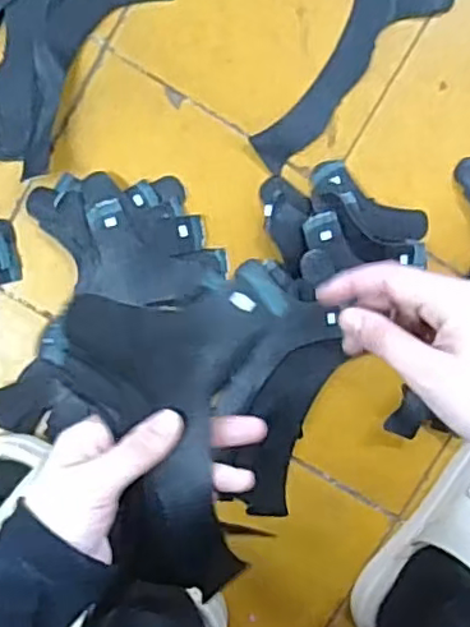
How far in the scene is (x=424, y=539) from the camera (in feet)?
1.82

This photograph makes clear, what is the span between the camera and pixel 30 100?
57.9 cm

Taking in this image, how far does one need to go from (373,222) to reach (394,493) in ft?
0.75

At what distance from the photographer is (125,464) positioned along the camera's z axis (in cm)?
34.8

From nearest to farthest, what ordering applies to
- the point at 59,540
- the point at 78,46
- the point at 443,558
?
the point at 59,540, the point at 443,558, the point at 78,46

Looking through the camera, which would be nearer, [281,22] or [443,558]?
[443,558]

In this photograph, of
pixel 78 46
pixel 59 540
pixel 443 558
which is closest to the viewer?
pixel 59 540

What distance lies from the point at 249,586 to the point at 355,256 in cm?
29.6

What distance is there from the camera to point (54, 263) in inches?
23.08

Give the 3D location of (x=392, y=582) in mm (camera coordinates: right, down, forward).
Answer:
(128, 219, 573)

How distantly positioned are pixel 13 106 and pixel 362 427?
371mm

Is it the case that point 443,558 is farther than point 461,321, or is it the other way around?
point 443,558

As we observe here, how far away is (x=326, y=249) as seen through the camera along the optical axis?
22.91 inches

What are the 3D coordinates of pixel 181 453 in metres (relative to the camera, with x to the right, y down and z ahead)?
(-0.027, 0.071, 0.366)

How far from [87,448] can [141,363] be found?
0.05 metres

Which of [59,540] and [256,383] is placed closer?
[59,540]

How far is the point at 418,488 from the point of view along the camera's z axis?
2.014 feet

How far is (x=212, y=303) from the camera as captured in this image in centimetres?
35.4

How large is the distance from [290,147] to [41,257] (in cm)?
21.2

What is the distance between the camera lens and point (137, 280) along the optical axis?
0.58m

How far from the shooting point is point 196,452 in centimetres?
36.5

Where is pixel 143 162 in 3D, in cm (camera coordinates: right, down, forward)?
(-7.0, -11.4, 59.4)

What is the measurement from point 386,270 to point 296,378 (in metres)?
0.24
